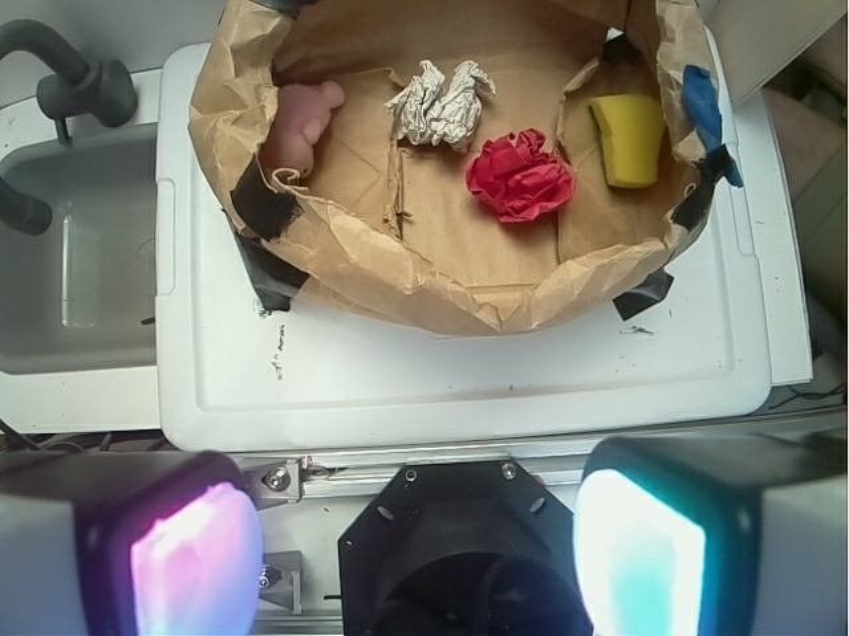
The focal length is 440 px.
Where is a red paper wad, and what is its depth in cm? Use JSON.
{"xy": [520, 176], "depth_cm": 24.8}
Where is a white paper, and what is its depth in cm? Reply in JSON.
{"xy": [441, 105], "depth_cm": 25.6}
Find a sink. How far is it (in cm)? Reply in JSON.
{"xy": [80, 253], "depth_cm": 37.5}
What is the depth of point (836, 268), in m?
0.289
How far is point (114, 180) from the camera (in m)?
0.356
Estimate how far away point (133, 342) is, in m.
0.366
